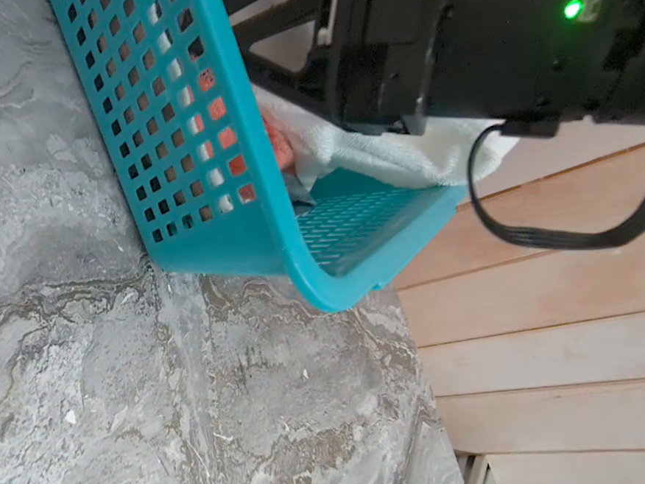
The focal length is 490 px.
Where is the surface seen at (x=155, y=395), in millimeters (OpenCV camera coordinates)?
(-84, 74, 237)

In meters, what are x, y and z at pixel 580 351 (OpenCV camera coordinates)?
(0.239, 0.108, 0.583)

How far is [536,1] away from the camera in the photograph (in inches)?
7.90

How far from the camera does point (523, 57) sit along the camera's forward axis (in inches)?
8.01

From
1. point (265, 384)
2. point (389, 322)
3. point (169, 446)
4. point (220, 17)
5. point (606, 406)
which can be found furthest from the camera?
point (606, 406)

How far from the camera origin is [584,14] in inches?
7.84

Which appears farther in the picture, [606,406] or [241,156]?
[606,406]

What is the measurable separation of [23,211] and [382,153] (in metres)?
0.21

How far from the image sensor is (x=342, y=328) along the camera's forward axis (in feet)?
1.40

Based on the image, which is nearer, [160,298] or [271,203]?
[271,203]

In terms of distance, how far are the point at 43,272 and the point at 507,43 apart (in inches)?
7.55

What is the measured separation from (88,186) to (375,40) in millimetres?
140

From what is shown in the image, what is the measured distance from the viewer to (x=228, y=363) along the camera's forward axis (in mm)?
293

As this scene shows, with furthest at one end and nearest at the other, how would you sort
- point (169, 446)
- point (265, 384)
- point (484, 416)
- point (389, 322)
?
point (484, 416) > point (389, 322) > point (265, 384) > point (169, 446)

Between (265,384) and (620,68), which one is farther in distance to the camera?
(265,384)

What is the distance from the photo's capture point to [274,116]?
233 mm

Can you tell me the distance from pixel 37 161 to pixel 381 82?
0.15 m

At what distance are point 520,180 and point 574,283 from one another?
10.5 cm

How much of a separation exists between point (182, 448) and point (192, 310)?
0.240 ft

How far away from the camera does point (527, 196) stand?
55.4cm

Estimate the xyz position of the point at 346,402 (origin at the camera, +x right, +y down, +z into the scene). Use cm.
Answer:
(1.7, 12.0, 40.4)

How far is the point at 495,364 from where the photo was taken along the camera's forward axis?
24.14 inches

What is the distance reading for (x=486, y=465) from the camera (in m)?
0.65
